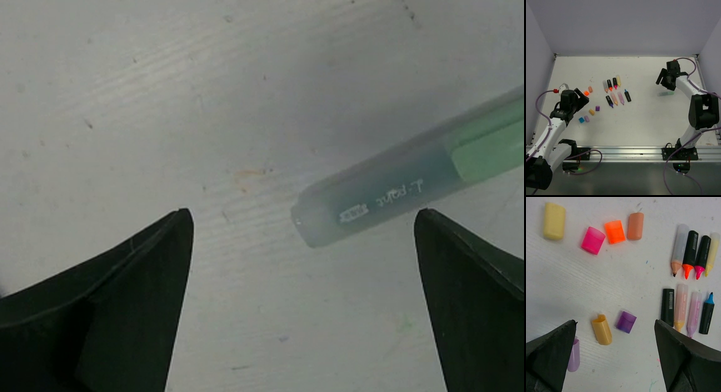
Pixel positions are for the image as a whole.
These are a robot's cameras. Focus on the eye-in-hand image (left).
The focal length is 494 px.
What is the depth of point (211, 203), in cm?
23.6
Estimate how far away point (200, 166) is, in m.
0.232
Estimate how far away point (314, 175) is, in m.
0.221
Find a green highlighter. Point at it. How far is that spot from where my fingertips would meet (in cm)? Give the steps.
Where the fingertips would meet: at (302, 198), depth: about 14.9 cm
Green highlighter: at (435, 167), depth: about 19.7 cm
Forward = object depth - fingertip depth = 19.7 - 14.9 = 4.8 cm
Right of the fingertips: about 5.3 cm
Down from the fingertips: about -0.7 cm
Total distance = sqrt(forward^2 + right^2 + down^2) = sqrt(4.8^2 + 5.3^2 + (-0.7)^2) = 7.2 cm
